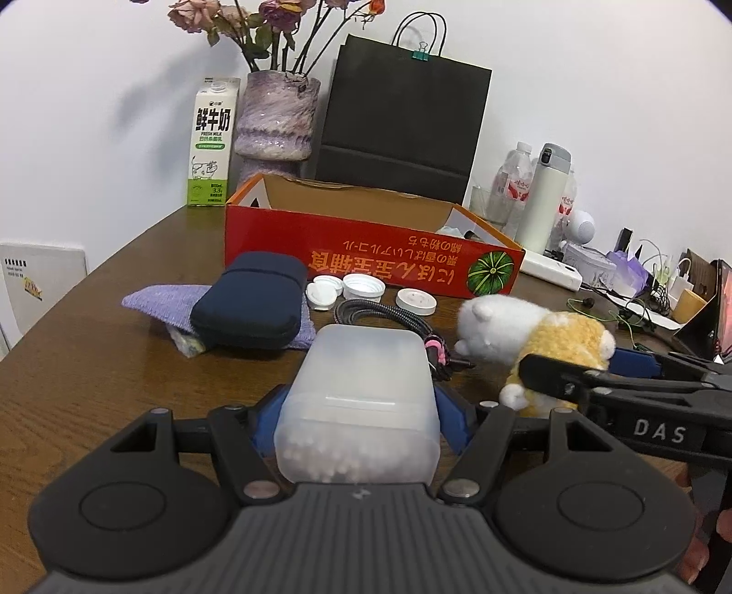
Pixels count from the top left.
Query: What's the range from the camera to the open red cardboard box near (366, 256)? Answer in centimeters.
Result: about 33.6 cm
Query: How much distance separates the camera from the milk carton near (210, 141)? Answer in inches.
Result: about 19.1 in
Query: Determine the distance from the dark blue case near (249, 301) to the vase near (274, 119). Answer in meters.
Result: about 0.379 m
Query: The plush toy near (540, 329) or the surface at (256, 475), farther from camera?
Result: the plush toy near (540, 329)
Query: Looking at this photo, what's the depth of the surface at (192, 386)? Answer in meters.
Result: about 0.190 m
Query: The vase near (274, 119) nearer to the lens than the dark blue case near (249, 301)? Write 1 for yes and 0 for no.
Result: 0
